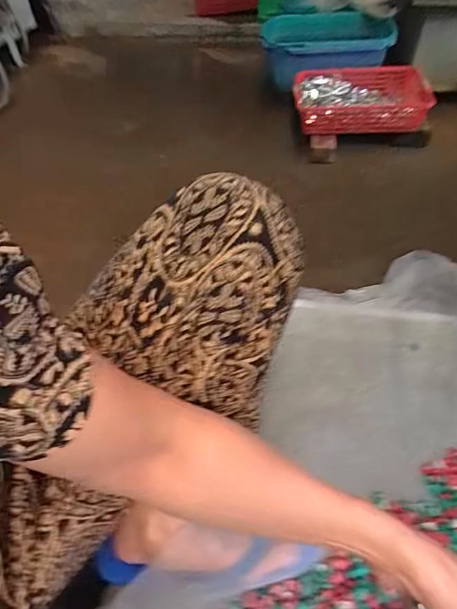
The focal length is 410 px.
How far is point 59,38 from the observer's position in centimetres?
222.4

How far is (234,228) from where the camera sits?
0.874ft

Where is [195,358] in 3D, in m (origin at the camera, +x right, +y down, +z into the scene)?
(-0.023, 0.037, 0.283)

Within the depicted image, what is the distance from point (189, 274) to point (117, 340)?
2.75 inches

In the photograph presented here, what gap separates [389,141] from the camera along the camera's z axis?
1.312m

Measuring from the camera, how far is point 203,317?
273mm

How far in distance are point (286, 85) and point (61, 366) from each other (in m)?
1.664

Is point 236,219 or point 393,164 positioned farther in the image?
point 393,164

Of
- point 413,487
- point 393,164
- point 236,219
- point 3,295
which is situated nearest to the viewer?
point 3,295

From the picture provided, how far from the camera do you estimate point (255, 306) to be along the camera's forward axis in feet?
0.931

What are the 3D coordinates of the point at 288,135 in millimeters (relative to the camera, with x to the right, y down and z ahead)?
(210, -594, 1439)

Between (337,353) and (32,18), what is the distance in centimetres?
239.4

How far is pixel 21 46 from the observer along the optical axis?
6.734 ft

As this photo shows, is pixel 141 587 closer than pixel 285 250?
No

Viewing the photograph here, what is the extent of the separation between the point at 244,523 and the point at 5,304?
247 millimetres

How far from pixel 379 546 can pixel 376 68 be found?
1552 mm

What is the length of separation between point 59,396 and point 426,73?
5.255 ft

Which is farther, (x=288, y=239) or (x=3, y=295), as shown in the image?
(x=288, y=239)

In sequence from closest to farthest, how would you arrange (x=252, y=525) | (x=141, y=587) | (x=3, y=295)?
(x=3, y=295)
(x=252, y=525)
(x=141, y=587)

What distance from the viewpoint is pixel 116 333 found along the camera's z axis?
28.6cm

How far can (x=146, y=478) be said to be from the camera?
0.885 feet

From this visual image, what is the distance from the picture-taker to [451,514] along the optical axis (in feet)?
1.623

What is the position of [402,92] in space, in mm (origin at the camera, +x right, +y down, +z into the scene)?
(578, -702, 1357)
